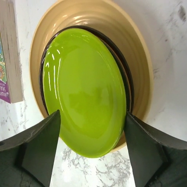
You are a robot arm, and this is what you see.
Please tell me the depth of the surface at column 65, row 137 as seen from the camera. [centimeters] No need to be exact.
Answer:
21
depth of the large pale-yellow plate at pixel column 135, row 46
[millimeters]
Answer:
151
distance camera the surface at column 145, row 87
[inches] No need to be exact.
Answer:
6
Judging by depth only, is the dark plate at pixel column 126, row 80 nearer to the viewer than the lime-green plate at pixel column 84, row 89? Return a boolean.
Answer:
true
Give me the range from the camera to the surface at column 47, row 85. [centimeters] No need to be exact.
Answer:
23
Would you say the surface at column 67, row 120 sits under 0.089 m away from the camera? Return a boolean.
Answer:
false
